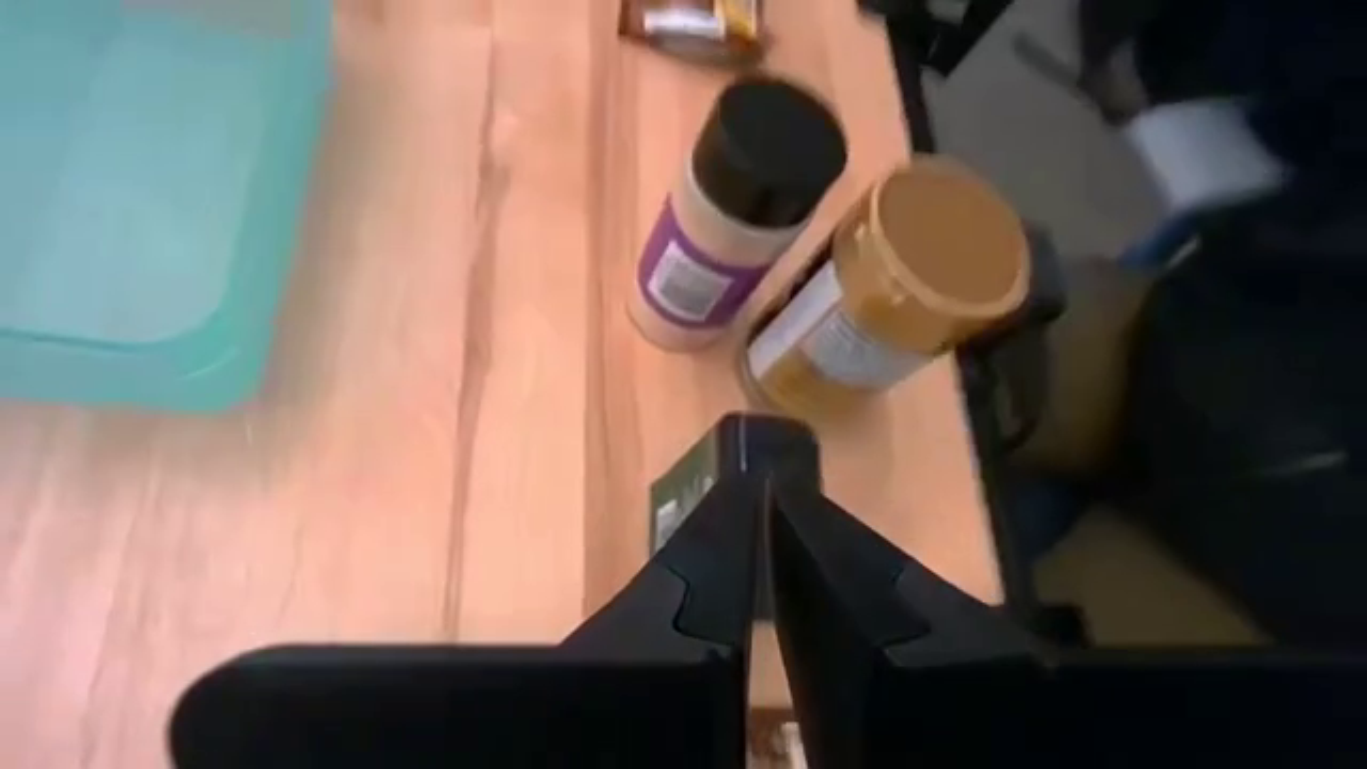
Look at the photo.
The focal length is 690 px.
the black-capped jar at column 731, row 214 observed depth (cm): 21.5
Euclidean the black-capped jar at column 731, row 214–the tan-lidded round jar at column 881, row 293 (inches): 2.0
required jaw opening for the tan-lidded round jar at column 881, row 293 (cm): 5.6
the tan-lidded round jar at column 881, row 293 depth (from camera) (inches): 8.2
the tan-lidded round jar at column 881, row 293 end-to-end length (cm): 10.8
